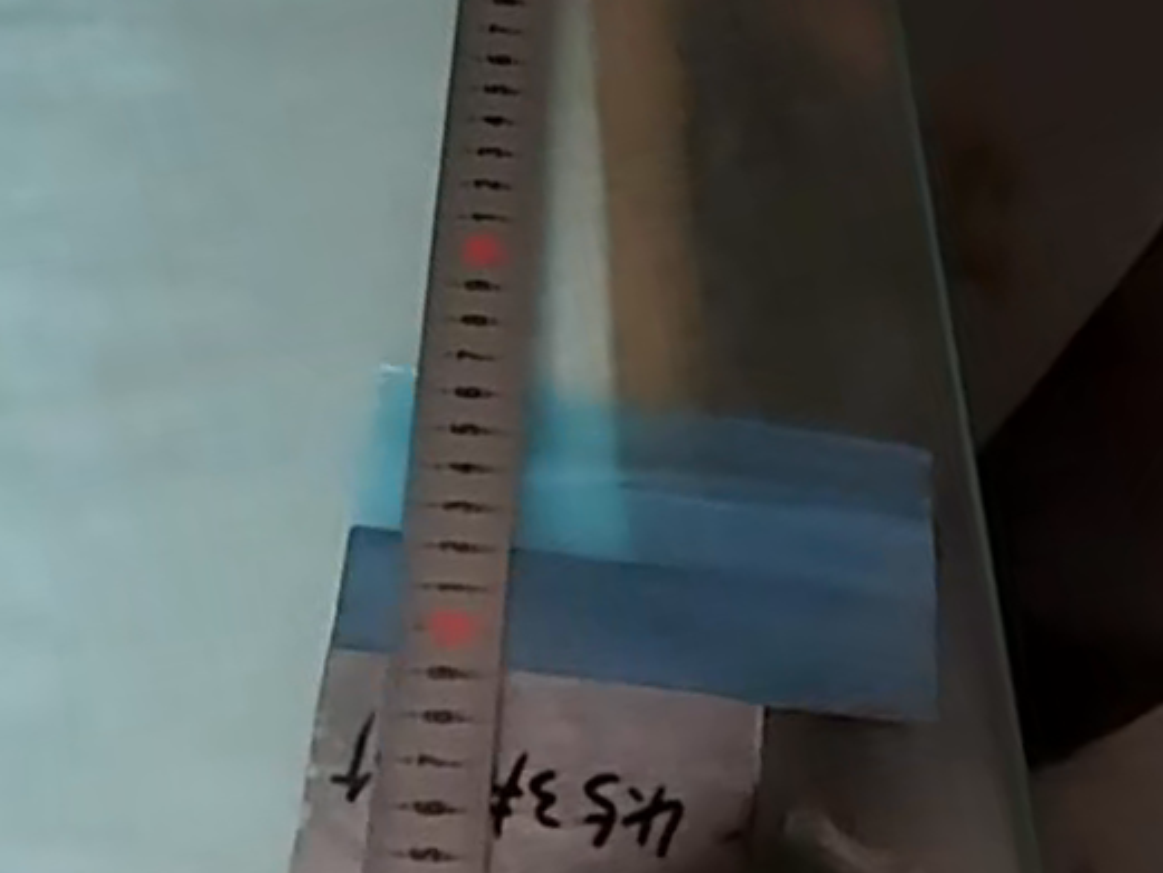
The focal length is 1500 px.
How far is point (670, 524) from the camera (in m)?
0.370
